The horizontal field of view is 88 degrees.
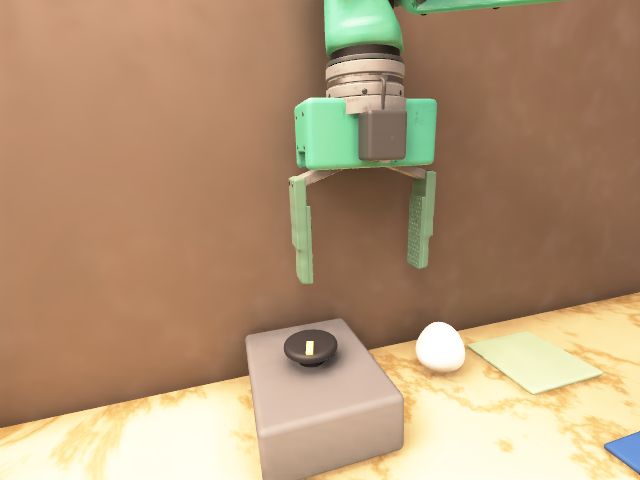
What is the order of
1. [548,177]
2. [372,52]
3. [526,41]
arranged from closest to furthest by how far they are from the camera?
[372,52], [526,41], [548,177]

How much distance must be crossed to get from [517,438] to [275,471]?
19.1 cm

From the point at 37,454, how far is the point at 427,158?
0.406 meters

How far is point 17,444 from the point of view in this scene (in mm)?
285

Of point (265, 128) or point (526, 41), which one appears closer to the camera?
point (265, 128)

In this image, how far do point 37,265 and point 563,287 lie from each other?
61.4cm

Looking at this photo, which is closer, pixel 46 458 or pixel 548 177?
pixel 46 458

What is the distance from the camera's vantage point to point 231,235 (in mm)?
325

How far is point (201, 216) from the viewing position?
0.314 metres

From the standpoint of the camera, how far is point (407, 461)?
25.0 cm

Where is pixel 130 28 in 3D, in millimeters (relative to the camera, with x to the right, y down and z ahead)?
(-153, -171, 269)

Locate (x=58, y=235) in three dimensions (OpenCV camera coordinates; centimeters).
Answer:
(-22.4, -0.4, 28.5)

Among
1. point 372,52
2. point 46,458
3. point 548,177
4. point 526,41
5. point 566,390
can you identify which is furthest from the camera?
point 548,177

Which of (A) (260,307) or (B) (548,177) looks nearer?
(A) (260,307)

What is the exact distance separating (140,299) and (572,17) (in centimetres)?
55.7

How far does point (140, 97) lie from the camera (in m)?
0.281

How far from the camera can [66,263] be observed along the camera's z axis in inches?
11.46

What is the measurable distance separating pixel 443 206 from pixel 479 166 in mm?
63

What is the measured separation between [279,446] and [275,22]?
13.47 inches

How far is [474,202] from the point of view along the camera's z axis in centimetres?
39.6

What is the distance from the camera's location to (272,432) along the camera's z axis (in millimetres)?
223

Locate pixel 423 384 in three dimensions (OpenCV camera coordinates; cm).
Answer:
(10.4, 14.5, 33.3)

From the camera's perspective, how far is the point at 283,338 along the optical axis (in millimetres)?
337
